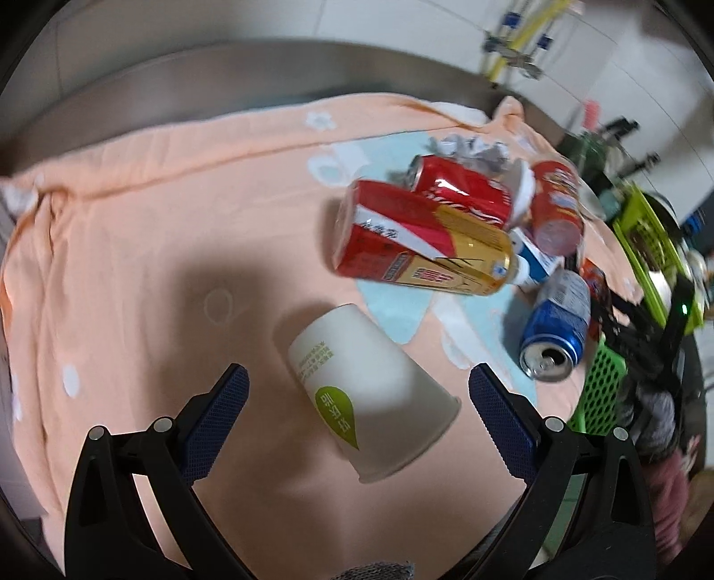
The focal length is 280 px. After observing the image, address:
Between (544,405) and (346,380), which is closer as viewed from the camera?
(346,380)

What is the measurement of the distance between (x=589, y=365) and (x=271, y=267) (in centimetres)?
38.9

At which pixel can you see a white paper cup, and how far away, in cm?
(371,402), 11.7 cm

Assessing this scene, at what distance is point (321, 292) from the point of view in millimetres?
206

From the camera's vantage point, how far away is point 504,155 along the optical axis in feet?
0.938

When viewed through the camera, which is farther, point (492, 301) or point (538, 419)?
point (492, 301)

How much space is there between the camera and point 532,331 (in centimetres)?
20.9

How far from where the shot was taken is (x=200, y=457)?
6.2 centimetres

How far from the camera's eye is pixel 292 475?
13.8 centimetres

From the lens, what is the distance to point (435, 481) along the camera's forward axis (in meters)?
0.157

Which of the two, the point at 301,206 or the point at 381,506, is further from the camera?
the point at 301,206

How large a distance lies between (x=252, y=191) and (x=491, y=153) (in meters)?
0.301

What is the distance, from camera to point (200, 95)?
220 millimetres

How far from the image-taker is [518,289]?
274mm

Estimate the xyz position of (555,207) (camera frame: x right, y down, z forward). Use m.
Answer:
(0.203, -0.085, 0.223)

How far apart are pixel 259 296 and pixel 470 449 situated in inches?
7.82

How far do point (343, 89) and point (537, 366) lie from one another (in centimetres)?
42.9

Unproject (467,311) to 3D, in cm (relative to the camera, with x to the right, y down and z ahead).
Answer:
(9.9, 2.0, 23.8)
